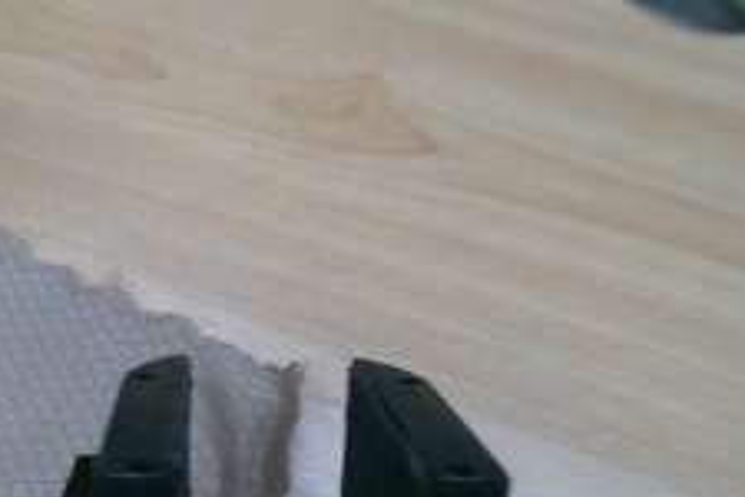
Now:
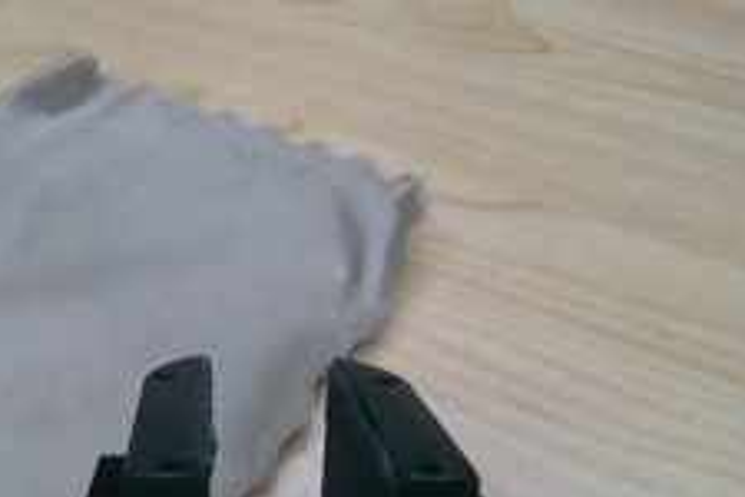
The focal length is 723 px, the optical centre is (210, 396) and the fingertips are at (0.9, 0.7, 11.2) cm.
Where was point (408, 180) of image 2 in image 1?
[274, 370]
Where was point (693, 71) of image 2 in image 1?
[605, 180]
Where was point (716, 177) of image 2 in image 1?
[640, 343]
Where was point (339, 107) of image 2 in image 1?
[173, 245]
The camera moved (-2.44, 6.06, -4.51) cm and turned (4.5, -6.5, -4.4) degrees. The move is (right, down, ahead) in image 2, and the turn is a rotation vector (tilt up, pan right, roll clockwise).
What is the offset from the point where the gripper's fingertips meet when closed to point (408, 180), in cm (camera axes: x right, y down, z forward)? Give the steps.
Match in image 1: (274, 370)
Lens distortion: small
With the camera's turn undone = (274, 370) rotated by (-4.5, 6.5, 4.4) degrees = (358, 435)
Parallax in y = 435 - 180 = 255 px
Pixels from centre = 435 - 396 = 39 px
Depth = (focal length · move down - pixels from centre · move ahead) / parallax = (723 · 6.06 - 39 · (-4.51)) / 255 = (4381.38 - (-175.89)) / 255 = 4557.27 / 255 = 17.9 cm
Right of the camera = (x - centre x) · depth / focal length = (408 - 210) · 17.9 / 723 = 4.9 cm
Down from the camera = (y - centre y) · depth / focal length = (180 - 396) · 17.9 / 723 = -5.3 cm
Offset = (right, down, depth) - fingertips = (4.9, -5.3, 17.9) - (0.9, 0.7, 11.2) = (4.0, -6.0, 6.7) cm
Between the fingers? no
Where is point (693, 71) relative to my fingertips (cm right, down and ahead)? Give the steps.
Match in image 1: (605, 180)
Lens distortion: small
With the camera's turn undone = (605, 180) rotated by (-4.5, 6.5, 4.4) degrees = (724, 263)
Parallax in y = 263 - 71 = 192 px
Pixels from centre = 263 - 396 = -133 px
Depth = (focal length · move down - pixels from centre · move ahead) / parallax = (723 · 6.06 - (-133) · (-4.51)) / 192 = (4381.38 - 599.83) / 192 = 3781.55 / 192 = 19.7 cm
Right of the camera ≈ 13.3 cm
Down from the camera ≈ -9.0 cm
Offset = (right, down, depth) - fingertips = (13.3, -9.0, 19.7) - (0.9, 0.7, 11.2) = (12.4, -9.7, 8.5) cm
Between the fingers? no
